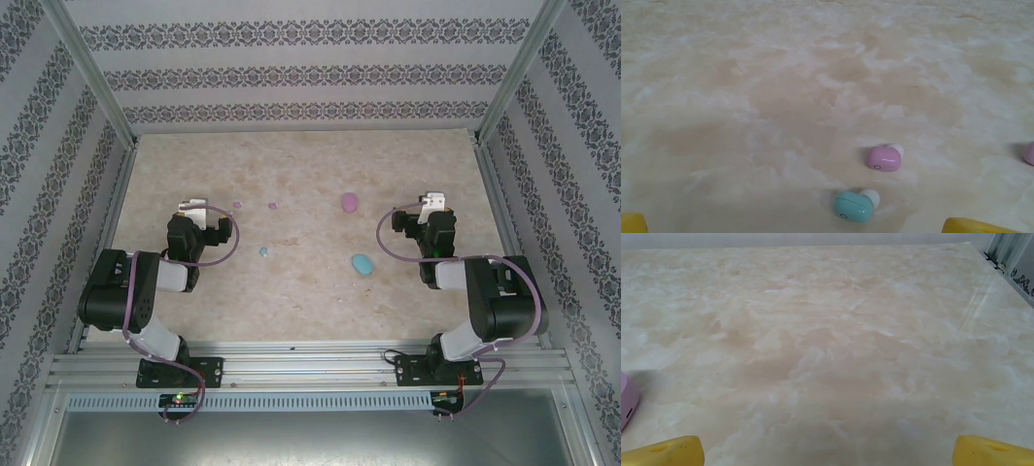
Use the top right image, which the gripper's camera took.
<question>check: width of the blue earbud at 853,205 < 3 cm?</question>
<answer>yep</answer>
